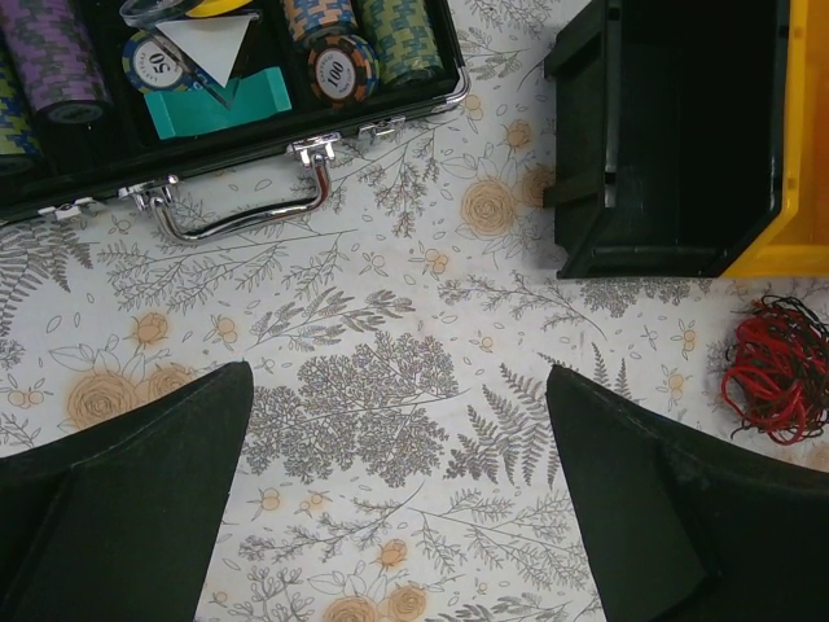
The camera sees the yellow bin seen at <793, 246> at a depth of 35 cm.
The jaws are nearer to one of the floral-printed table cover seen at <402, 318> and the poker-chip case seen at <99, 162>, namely the floral-printed table cover.
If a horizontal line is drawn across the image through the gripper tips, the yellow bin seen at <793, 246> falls above it.
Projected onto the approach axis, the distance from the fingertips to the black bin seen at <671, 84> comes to 29 cm.
